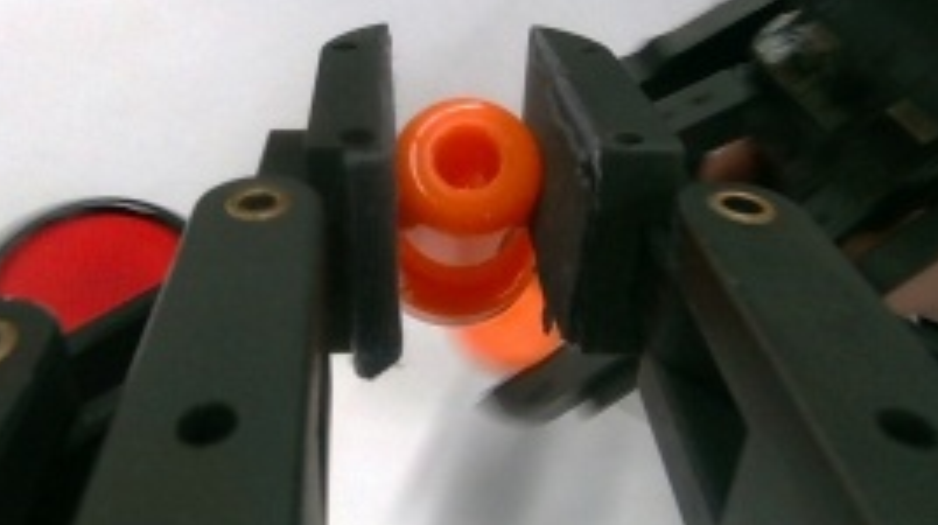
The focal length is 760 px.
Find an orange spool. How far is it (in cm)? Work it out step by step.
Location: (463, 152)
Opposite edges: (469, 99), (469, 320)
Span in the image = 320 - 99 = 221 px
Physical span ≈ 3.0 cm
Distance from the camera = focal length * physical span / span in the image = 760 * 3.0 / 221 = 10.3 cm
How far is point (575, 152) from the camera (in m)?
0.087
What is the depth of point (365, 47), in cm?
10.4
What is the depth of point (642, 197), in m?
0.082
